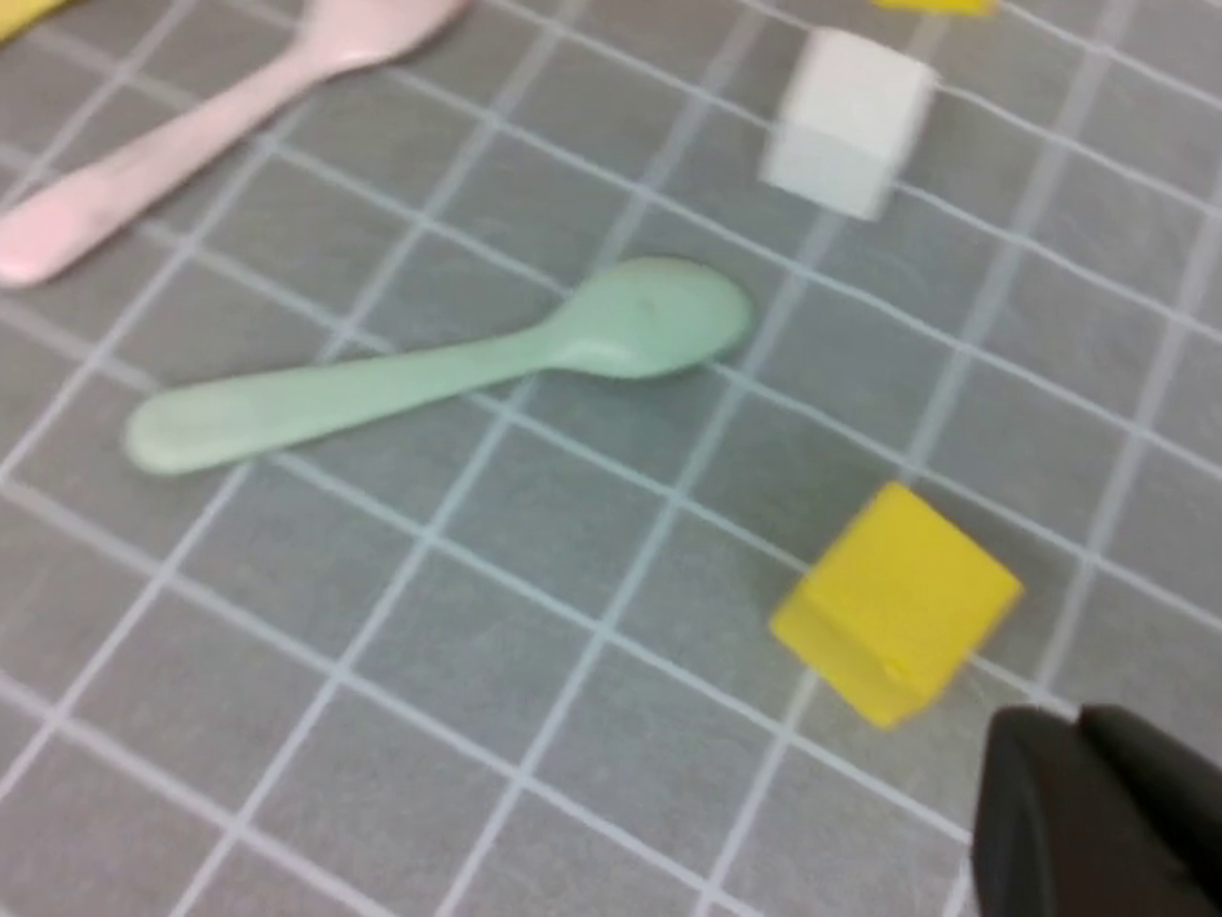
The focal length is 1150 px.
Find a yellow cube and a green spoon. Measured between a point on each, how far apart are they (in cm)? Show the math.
Yellow cube: pixel (905, 593), depth ~ 24.9 cm
Green spoon: pixel (652, 316), depth ~ 29.5 cm
Gap across the image ~ 8.5 cm
Depth gap = 29.5 - 24.9 = 4.6 cm
Straight-line distance = sqrt(gap across the image**2 + depth gap**2) = sqrt(8.5**2 + 4.6**2) = 9.7 cm
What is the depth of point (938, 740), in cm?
27.4
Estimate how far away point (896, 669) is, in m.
0.24
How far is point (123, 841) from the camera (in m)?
0.25
